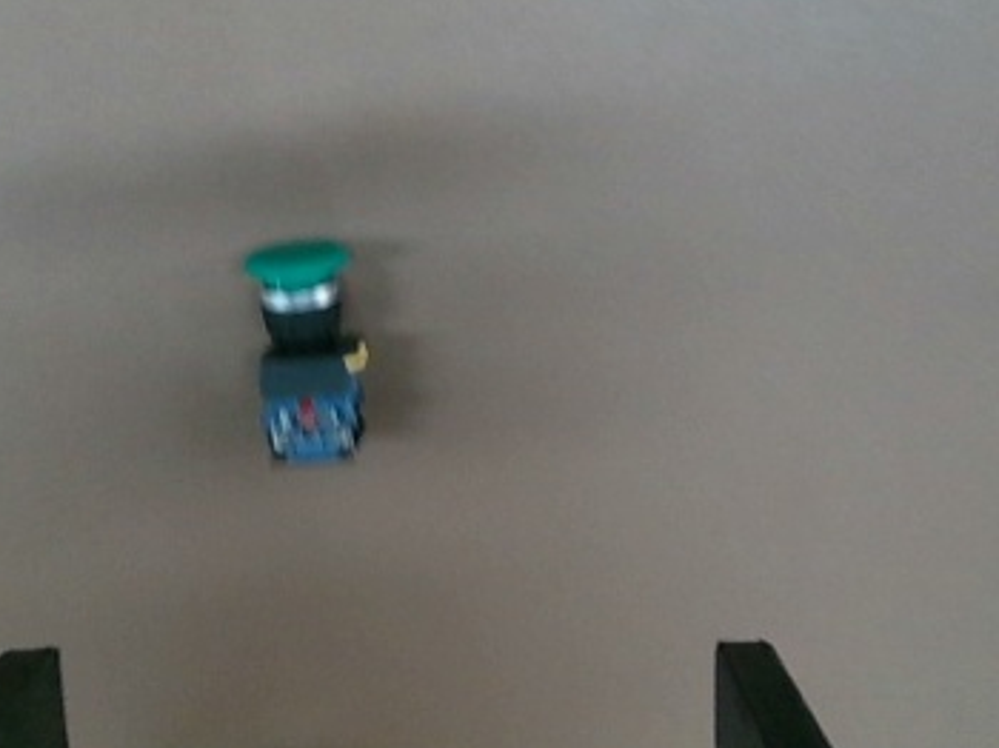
- What's the approach-axis offset to the tiny green-capped push button from the fingertips? (Unit: meters)
- The tiny green-capped push button: 0.245 m.
- How much should the claw move across and up or down to aim at the tiny green-capped push button? (Unit: meters)
- Jog 0.048 m to the left and 0.029 m up.
